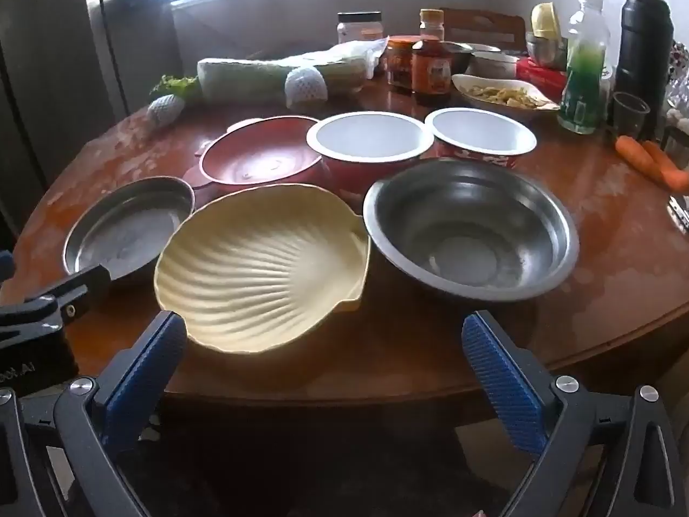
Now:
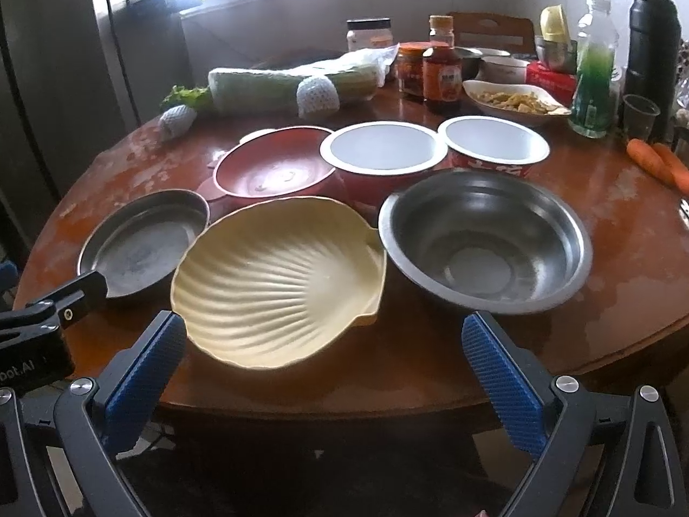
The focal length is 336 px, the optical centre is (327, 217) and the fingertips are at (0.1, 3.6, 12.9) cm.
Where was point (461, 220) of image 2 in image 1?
[447, 209]
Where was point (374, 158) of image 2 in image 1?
[360, 147]
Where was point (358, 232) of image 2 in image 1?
[343, 219]
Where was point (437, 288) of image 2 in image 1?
[423, 275]
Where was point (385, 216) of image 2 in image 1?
[370, 204]
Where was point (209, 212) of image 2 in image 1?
[194, 198]
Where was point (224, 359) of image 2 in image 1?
[207, 344]
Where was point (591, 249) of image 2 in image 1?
[578, 241]
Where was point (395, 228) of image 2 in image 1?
[380, 216]
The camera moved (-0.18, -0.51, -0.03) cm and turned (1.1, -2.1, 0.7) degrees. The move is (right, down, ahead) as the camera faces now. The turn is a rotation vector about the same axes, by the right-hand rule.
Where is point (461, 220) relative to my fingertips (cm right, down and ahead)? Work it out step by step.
Match in image 1: (447, 209)
Lens distortion: small
With the camera's turn undone = (447, 209) rotated by (-1.1, 2.1, -0.7) degrees = (461, 214)
Disparity in y = 214 - 220 = -6 px, too small to triangulate
Depth ≈ 25.2 cm
Right of the camera ≈ 10.7 cm
Down from the camera ≈ 0.3 cm
From the fingertips = (right, down, depth) - fingertips = (10.7, 0.3, 25.2) - (0.1, 3.6, 12.9) = (10.6, -3.3, 12.3) cm
Between the fingers? no
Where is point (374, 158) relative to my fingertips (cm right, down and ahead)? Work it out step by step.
Match in image 1: (360, 147)
Lens distortion: small
With the camera's turn undone = (360, 147) rotated by (-1.1, 2.1, -0.7) degrees = (372, 153)
Disparity in y = 153 - 158 = -5 px, too small to triangulate
Depth ≈ 33.4 cm
Right of the camera = (x - centre x) × depth / focal length = (374 - 327) × 33.4 / 336 = 4.7 cm
Down from the camera = (y - centre y) × depth / focal length = (158 - 217) × 33.4 / 336 = -5.9 cm
From the fingertips = (right, down, depth) - fingertips = (4.7, -5.9, 33.4) - (0.1, 3.6, 12.9) = (4.6, -9.5, 20.5) cm
Between the fingers? no
